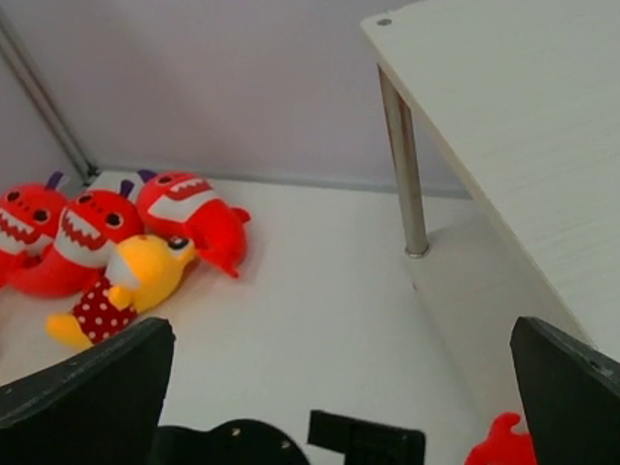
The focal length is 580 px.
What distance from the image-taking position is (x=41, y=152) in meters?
1.061

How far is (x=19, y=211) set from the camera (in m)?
0.889

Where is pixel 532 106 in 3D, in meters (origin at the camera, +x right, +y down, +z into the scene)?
(0.144, -0.082, 0.365)

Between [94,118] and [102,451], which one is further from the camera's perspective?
[94,118]

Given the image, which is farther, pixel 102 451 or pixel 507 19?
pixel 507 19

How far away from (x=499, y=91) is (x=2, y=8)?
847mm

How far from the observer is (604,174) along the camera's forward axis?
0.307m

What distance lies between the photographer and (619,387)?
91 millimetres

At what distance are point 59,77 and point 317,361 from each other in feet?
2.188

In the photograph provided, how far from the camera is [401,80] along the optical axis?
16.66 inches

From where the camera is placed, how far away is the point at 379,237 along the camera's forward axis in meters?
0.803

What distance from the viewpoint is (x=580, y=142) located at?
33.0 centimetres

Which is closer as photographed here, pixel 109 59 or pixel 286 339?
pixel 286 339

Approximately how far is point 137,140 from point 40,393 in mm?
997

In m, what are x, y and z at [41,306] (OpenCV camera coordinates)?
(-0.387, 0.108, 0.862)

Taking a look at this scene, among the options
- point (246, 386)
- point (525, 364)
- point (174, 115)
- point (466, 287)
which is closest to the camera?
point (525, 364)

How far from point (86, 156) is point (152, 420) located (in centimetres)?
107.5

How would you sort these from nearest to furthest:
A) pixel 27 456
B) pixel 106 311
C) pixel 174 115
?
1. pixel 27 456
2. pixel 106 311
3. pixel 174 115

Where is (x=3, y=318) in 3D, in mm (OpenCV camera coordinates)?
(-442, 125, 863)

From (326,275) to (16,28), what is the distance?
25.07 inches

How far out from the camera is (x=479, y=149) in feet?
1.135

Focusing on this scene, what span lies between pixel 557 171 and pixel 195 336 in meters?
0.548

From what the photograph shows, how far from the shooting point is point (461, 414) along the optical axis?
0.588 m
